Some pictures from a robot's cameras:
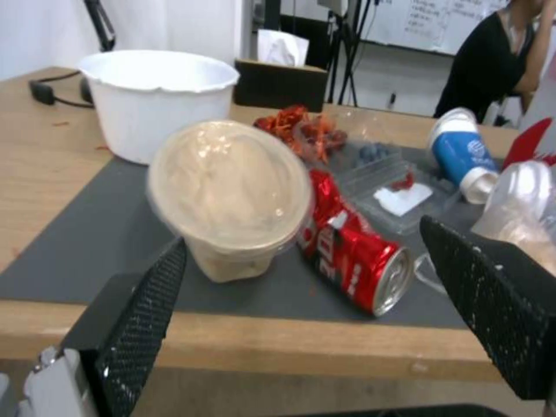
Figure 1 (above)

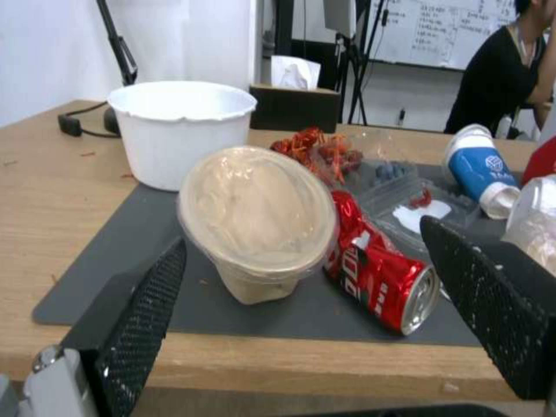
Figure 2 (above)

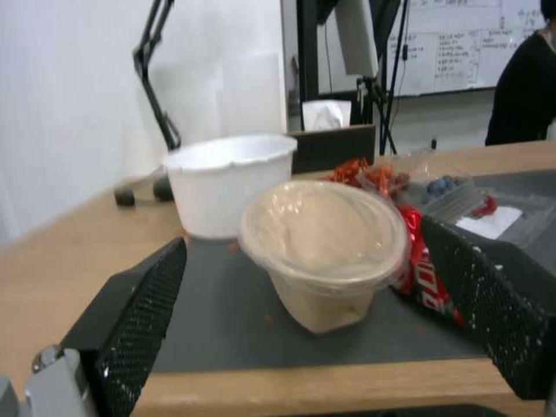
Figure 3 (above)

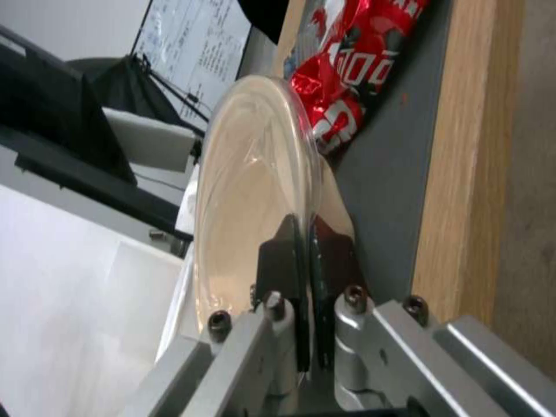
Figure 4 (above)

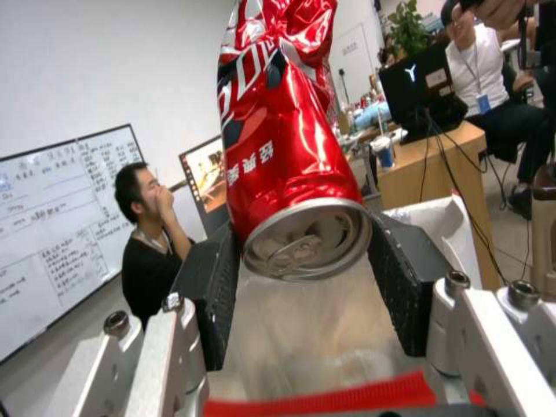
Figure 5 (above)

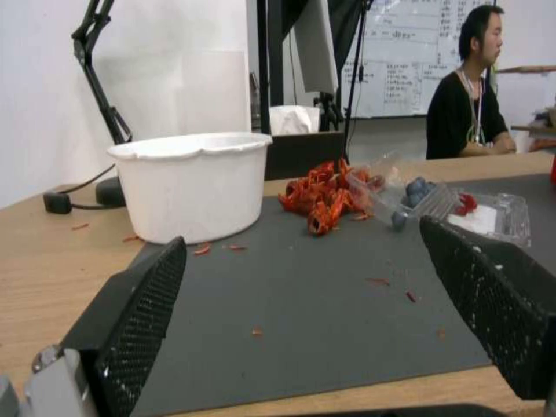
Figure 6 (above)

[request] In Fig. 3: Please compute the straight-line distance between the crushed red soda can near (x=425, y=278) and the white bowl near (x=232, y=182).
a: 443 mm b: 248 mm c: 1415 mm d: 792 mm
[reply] b: 248 mm
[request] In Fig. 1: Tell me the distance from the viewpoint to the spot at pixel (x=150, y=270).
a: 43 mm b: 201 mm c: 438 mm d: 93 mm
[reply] d: 93 mm
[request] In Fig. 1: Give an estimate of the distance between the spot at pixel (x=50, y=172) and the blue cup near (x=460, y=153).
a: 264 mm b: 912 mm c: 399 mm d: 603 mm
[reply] d: 603 mm
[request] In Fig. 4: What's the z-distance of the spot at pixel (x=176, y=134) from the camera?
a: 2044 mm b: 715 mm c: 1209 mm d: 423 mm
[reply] c: 1209 mm
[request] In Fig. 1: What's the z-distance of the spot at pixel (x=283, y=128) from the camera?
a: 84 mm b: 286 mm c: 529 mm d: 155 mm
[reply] c: 529 mm
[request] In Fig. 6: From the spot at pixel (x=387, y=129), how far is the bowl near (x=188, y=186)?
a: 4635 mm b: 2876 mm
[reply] b: 2876 mm
